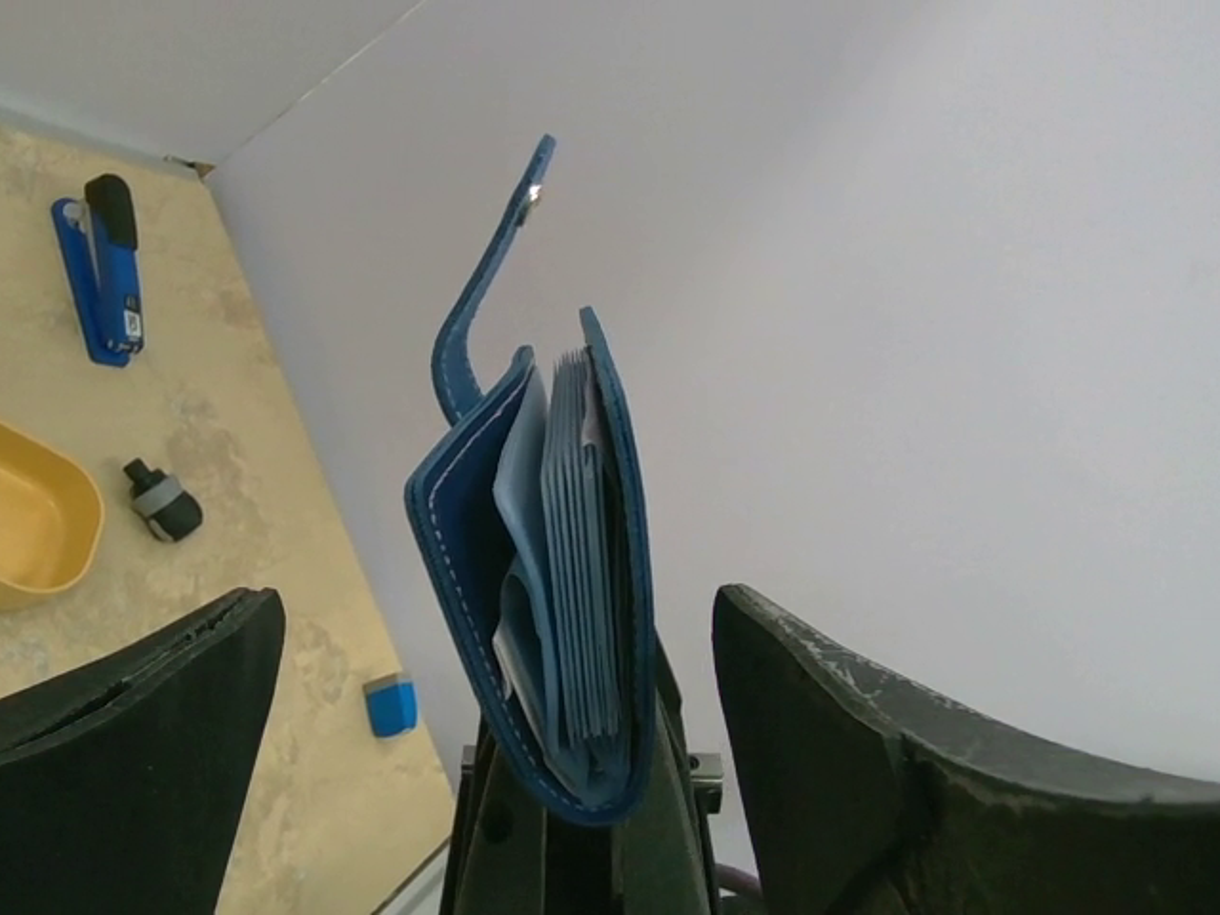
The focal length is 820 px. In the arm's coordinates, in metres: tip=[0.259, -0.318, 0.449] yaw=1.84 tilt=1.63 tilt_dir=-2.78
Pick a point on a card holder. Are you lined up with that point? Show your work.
Card holder: at (527, 519)
Going straight down, the gripper lands: left of the image
Offset right in the image: about -0.016 m (measured parallel to the ground, though from here the point appears right of the landing spot)
Offset up in the image: about -0.002 m
Image right, in the arm's axes = (cos(yaw), sin(yaw)) = (cos(1.84), sin(1.84)) = (-0.266, 0.964)
Image up, in the arm's axes = (-sin(yaw), cos(yaw)) = (-0.964, -0.266)
Move = offset right * image right + offset up * image up = -0.016 * (-0.266, 0.964) + (-0.002) * (-0.964, -0.266) = (0.006, -0.015) m
Goal = tip + move = (0.259, -0.318) + (0.006, -0.015) = (0.265, -0.333) m
Distance to move = sqrt(0.006^2 + (-0.015)^2) = 0.016 m
Lined up (within 0.02 m)? 0.016 < 0.02, so yes
